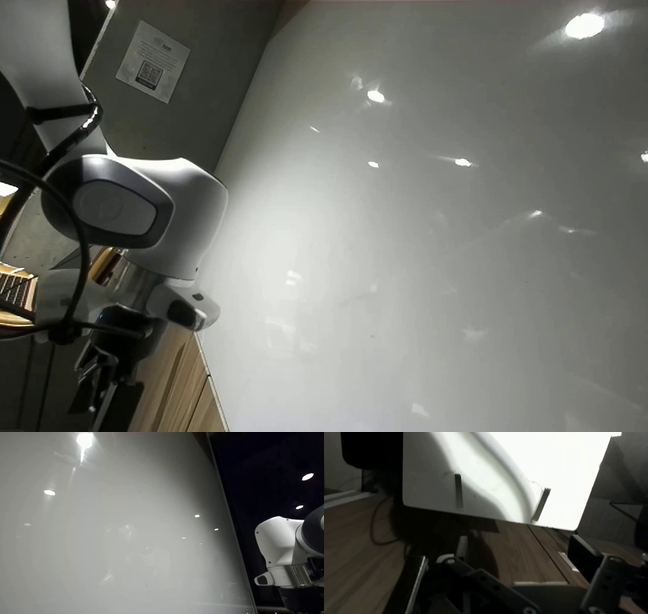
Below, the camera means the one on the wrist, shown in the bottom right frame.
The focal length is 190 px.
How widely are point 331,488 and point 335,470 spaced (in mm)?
107

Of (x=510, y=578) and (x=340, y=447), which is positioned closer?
(x=510, y=578)

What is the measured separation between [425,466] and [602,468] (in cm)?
30.9

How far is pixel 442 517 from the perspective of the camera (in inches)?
36.72

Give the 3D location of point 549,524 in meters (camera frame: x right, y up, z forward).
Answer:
(0.105, -0.002, 0.304)

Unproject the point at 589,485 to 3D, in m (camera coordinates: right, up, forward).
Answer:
(0.157, 0.057, 0.282)

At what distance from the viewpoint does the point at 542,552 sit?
76.7cm

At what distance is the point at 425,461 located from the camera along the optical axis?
297mm

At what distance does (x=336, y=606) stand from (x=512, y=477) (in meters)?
0.380

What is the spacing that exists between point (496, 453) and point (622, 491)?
0.251 meters

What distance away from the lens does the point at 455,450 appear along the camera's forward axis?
11.43 inches

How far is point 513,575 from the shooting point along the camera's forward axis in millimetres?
543

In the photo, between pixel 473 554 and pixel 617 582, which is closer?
pixel 617 582

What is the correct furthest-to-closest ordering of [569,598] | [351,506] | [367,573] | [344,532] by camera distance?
[351,506] → [344,532] → [367,573] → [569,598]

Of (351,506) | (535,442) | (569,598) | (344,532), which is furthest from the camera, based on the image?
(351,506)

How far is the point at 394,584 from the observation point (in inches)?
16.15

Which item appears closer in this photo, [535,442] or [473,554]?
[535,442]

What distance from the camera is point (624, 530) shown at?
1.127m

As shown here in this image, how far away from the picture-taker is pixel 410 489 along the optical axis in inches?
12.18

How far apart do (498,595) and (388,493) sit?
3.995 feet

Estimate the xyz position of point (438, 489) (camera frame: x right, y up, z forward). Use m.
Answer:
(-0.078, 0.056, 0.309)

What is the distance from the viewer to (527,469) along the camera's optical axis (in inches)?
11.30

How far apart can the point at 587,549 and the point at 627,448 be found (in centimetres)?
29.9
